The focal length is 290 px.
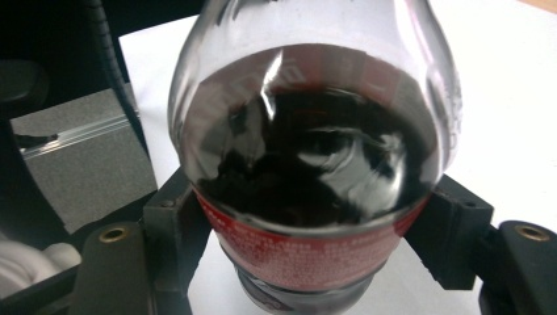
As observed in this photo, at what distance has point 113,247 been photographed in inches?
2.39

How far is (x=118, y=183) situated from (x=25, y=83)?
0.885 m

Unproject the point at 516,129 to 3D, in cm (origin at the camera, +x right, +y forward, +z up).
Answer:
(20.0, 23.7, 2.3)

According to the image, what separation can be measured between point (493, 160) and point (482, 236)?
7.41 inches

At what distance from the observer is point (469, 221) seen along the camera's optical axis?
0.228 ft

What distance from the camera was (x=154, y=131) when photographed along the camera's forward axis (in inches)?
10.62

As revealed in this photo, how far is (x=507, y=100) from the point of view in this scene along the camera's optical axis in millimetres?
260

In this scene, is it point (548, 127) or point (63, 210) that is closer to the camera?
point (548, 127)

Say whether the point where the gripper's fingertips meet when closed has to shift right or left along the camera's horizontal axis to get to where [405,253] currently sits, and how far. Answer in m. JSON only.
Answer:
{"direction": "right", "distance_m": 0.071}

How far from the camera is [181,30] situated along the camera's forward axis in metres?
0.394

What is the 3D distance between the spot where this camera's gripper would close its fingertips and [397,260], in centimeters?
10.8

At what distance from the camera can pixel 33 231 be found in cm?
34.8

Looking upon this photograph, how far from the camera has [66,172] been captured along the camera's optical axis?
114.1 cm

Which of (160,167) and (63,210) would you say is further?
(63,210)

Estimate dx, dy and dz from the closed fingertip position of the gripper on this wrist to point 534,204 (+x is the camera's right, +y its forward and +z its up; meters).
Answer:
(0.165, 0.080, -0.025)

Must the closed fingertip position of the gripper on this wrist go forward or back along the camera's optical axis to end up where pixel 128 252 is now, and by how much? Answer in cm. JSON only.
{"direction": "back", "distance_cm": 5.3}

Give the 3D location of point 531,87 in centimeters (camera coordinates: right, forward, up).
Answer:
(24.0, 26.8, 6.6)

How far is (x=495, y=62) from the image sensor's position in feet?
0.976

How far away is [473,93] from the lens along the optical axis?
0.269 metres

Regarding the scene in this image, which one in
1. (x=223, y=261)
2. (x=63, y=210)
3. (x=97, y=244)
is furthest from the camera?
(x=63, y=210)

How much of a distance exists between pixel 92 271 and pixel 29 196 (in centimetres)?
40.0

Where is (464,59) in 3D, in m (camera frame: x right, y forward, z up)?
(0.201, 0.306, 0.105)

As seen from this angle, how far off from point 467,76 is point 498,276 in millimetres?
287

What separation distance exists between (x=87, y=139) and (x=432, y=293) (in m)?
1.438

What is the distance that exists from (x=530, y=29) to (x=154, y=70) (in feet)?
1.448

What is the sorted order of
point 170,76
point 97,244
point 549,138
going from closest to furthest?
point 97,244 → point 549,138 → point 170,76

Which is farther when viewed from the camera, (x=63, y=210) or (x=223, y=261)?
(x=63, y=210)
